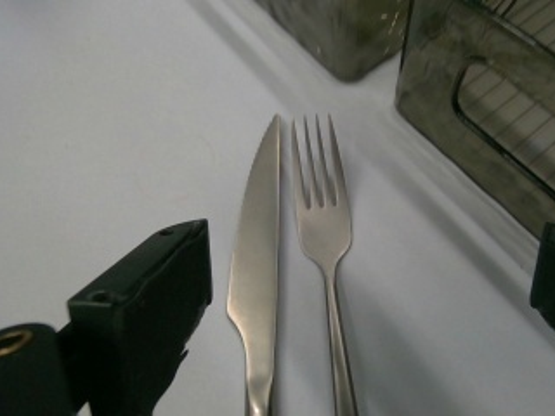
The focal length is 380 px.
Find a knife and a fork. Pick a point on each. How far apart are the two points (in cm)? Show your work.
Knife: at (252, 281), depth ≈ 16.3 cm
Fork: at (321, 207), depth ≈ 18.0 cm
Gap across the image ≈ 4.4 cm
Depth gap = 18.0 − 16.3 = 1.7 cm
Straight-line distance = √(gap across the image² + depth gap²) = √(4.4² + 1.7²) = 4.7 cm
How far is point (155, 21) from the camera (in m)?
0.225
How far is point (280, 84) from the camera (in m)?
0.204
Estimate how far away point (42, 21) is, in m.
0.233
